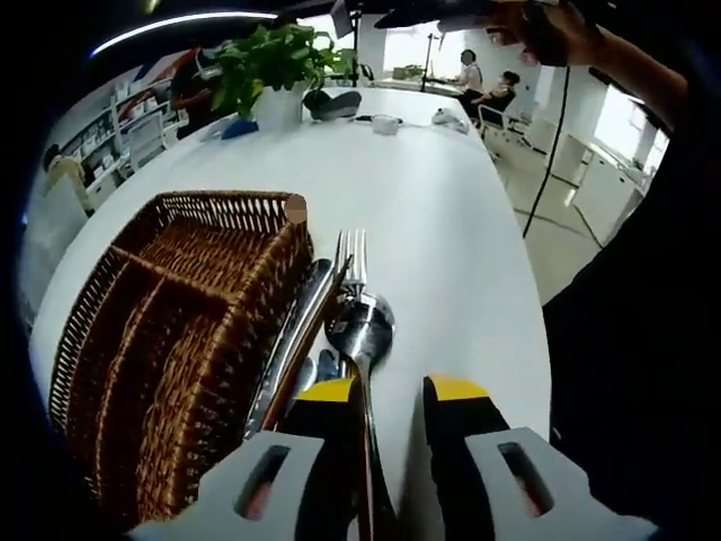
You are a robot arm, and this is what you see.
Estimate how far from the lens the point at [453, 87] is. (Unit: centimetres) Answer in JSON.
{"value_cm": 211.4}
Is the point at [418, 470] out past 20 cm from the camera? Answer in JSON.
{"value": false}
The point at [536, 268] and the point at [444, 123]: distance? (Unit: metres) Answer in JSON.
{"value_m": 1.126}
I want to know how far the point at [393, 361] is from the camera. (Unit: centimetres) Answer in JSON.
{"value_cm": 14.5}
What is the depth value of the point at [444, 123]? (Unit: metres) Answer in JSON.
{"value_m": 0.540}
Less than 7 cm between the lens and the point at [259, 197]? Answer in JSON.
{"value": false}
